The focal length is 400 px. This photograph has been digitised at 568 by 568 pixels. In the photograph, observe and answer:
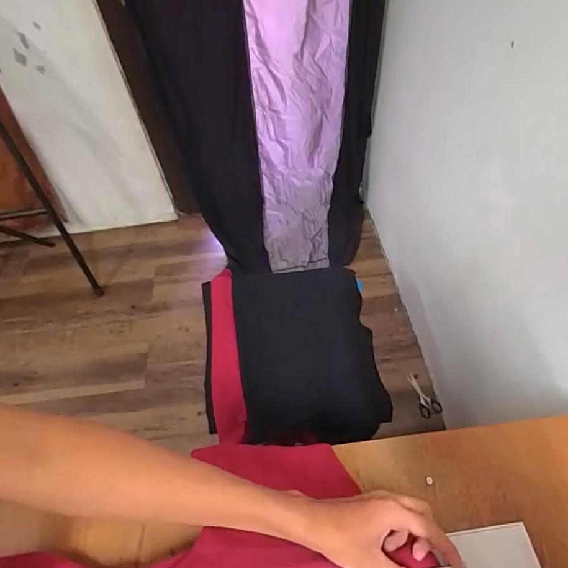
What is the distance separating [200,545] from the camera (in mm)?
450

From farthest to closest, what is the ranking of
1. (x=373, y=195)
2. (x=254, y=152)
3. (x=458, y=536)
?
(x=373, y=195), (x=254, y=152), (x=458, y=536)

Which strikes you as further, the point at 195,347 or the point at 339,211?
the point at 339,211

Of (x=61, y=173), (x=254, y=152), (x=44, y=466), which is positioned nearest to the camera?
(x=44, y=466)

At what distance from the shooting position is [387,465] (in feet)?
1.774

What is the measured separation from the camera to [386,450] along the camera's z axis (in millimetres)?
550

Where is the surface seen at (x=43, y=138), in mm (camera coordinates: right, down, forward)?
(-898, -542, 1497)

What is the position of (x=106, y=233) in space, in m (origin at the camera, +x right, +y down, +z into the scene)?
(-0.835, -0.240, 1.888)

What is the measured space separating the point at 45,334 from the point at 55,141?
0.757 metres

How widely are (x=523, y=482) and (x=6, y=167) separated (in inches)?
66.19

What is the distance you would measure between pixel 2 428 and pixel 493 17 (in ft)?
4.668

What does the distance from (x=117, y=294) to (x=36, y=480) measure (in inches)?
57.47

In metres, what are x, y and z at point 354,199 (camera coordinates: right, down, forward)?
(0.324, -0.387, 1.836)

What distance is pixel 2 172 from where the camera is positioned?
4.626 feet

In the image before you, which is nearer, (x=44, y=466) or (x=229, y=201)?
(x=44, y=466)

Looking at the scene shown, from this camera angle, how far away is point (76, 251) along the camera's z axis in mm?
1596

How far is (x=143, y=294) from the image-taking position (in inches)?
65.53

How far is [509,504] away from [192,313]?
50.83 inches

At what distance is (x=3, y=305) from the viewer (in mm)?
1734

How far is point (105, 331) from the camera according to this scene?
5.269 ft

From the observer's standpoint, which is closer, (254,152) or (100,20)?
(100,20)

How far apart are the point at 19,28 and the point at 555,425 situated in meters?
1.604

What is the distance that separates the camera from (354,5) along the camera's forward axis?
1512mm
